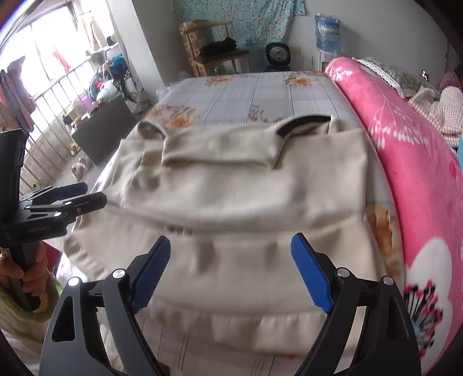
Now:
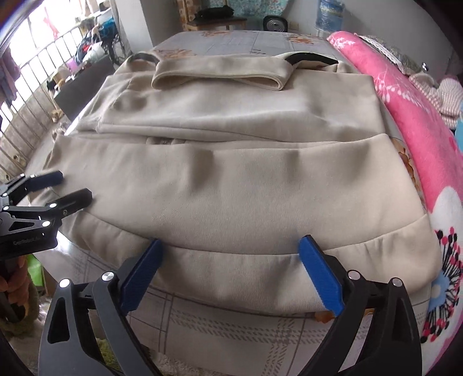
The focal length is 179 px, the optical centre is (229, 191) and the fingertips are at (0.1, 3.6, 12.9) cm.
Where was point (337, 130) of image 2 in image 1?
[313, 218]
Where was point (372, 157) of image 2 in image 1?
[341, 242]
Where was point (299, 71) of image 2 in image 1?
[290, 141]
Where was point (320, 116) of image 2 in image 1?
[302, 201]
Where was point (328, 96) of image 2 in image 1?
[315, 170]
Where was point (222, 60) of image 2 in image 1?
[220, 138]
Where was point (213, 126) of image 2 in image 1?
[213, 223]
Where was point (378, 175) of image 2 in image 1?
[345, 258]
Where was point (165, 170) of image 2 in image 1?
[179, 256]
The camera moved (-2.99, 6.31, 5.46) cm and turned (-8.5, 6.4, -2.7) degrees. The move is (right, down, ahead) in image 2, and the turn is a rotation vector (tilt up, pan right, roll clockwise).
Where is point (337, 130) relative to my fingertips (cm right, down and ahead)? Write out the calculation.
In image 1: (313, 218)
Lens distortion: too large to triangulate
Depth ≈ 13.6 cm
Right of the camera ≈ 10.0 cm
Down from the camera ≈ -5.6 cm
From the fingertips = (right, down, depth) - fingertips = (10.0, -5.6, 13.6) - (0.1, 3.6, 12.9) = (9.9, -9.2, 0.7) cm
Between the fingers? no
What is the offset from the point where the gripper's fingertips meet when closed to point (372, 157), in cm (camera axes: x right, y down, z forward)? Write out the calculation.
In image 1: (341, 242)
Lens distortion: too large to triangulate
Depth ≈ 12.4 cm
Right of the camera ≈ 13.3 cm
Down from the camera ≈ -3.1 cm
From the fingertips = (right, down, depth) - fingertips = (13.3, -3.1, 12.4) - (0.1, 3.6, 12.9) = (13.2, -6.7, -0.5) cm
Between the fingers? no
